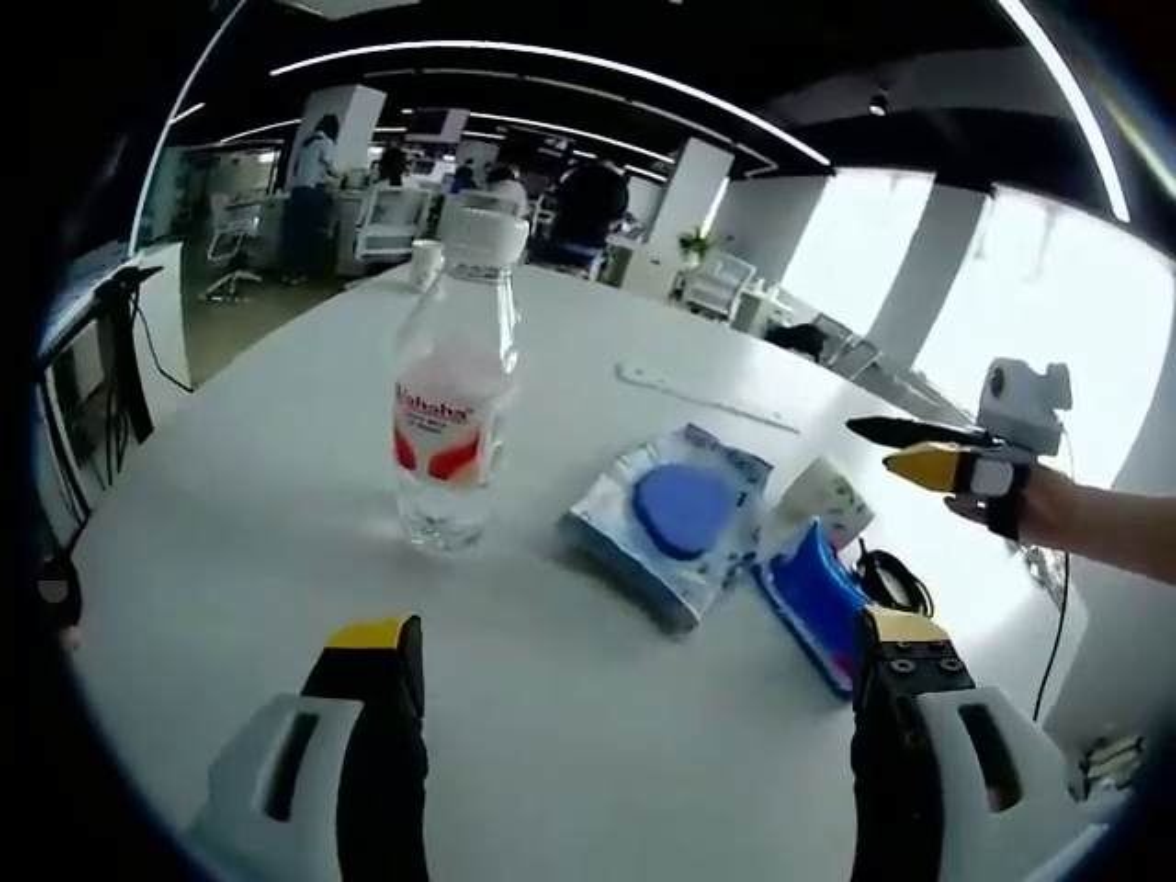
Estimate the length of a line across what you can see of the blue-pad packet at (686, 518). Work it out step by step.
Real size ≈ 13.1 cm
Endpoints: (619, 458), (745, 571)
Apparent size = √((745 − 619)² + (571 − 458)²) = 169 px
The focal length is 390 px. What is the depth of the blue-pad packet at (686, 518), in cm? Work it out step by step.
Depth = focal length × real size / apparent size = 390 × 13.1 / 169 = 30.2 cm
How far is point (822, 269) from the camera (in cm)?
339.2
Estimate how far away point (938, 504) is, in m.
0.583
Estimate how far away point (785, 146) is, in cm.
342.3
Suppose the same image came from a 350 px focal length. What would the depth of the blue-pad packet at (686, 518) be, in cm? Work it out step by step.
Depth = focal length × real size / apparent size = 350 × 13.1 / 169 = 27.1 cm
